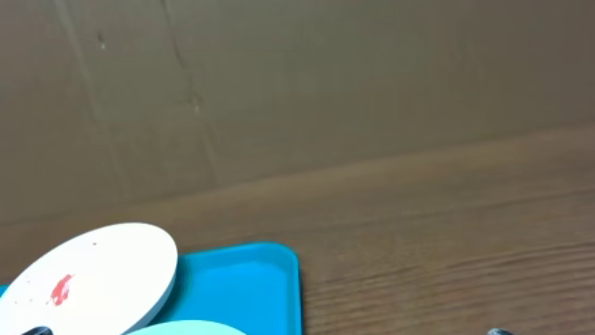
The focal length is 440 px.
Determine the additional camera distance of the surface at <489, 152> over the surface at <494, 278>. I need it in centimetres.
20.3
Give me the range from the camera to the white plate at <81, 286>. I need it in centimetres.
43.6
Depth estimate for the surface at <372, 247>, please. I need it in centimetres.
43.0
How far back from the lens is the surface at <373, 128>, in centimetres?
60.1
